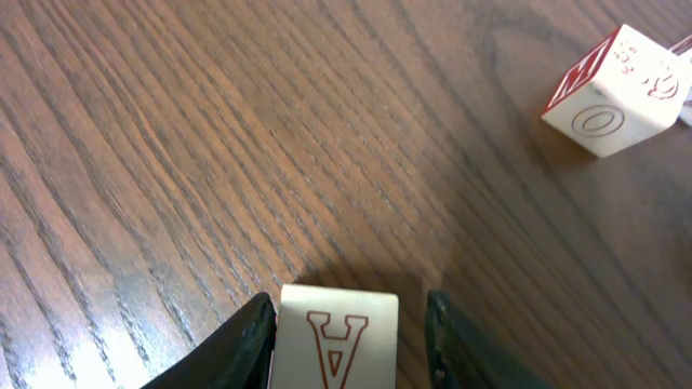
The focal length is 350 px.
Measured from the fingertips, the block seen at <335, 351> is 0.5 inches away.
